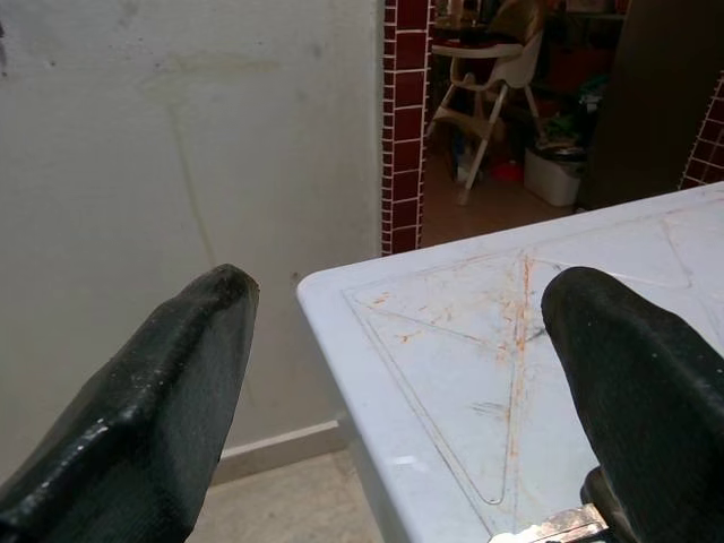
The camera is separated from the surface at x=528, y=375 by 24.6 centimeters.
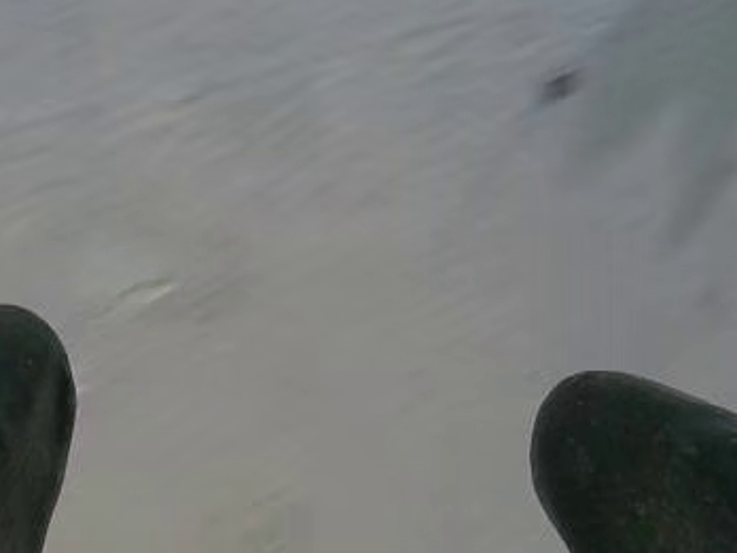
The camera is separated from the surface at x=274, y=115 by 19.1 centimeters.
